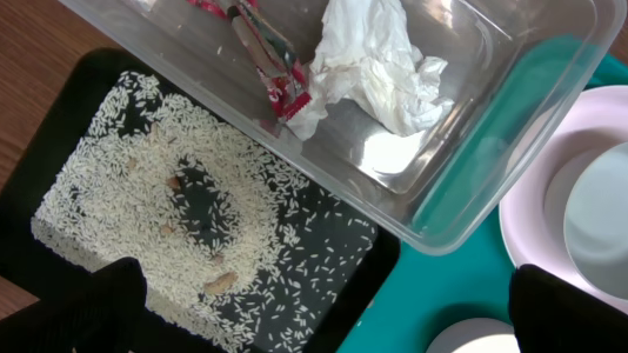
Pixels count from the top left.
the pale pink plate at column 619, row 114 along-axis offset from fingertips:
9 inches.
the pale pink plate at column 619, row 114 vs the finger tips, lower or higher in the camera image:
Higher.
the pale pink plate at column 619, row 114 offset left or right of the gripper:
9 inches right.
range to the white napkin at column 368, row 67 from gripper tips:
8 inches.
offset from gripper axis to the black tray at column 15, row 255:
10 inches left, 6 inches down.
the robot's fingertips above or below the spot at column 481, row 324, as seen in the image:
Above.
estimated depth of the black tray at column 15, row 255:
12 inches.
